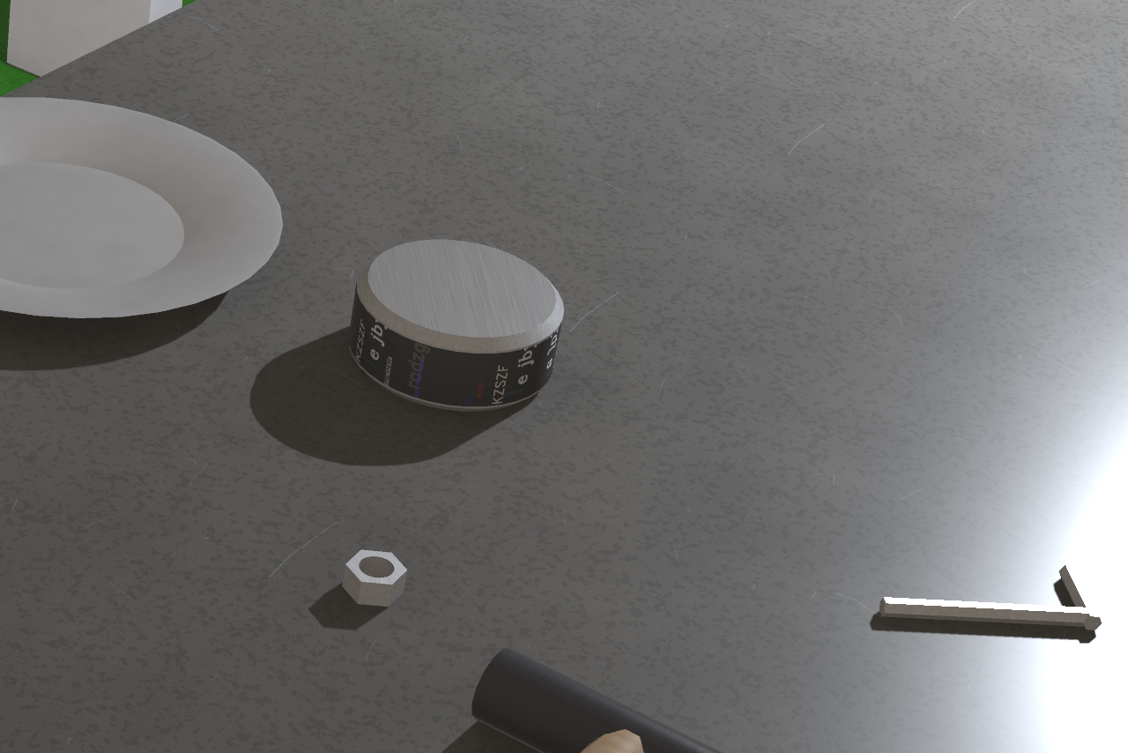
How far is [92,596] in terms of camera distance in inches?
36.78

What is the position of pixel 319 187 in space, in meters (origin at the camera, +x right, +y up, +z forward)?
(-0.111, 0.085, 1.214)

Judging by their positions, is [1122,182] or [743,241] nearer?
[743,241]

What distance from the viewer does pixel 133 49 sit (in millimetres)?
1301

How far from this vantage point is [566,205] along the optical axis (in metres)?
1.238

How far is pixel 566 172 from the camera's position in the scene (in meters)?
1.266

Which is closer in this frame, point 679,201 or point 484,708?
point 484,708

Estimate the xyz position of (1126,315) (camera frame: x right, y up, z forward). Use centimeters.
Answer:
(25.9, 2.8, 123.8)

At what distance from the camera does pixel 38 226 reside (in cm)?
113.5

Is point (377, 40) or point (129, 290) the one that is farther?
point (377, 40)

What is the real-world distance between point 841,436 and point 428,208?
0.229 metres

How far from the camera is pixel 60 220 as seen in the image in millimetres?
1142

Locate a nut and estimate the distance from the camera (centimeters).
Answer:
(374, 577), 95.3 centimeters

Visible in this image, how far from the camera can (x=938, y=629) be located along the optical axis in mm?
1001

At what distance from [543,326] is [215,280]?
0.139 metres

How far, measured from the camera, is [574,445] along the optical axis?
1.067 m

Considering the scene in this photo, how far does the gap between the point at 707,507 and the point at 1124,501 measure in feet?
0.597

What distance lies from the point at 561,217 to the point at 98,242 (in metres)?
0.218
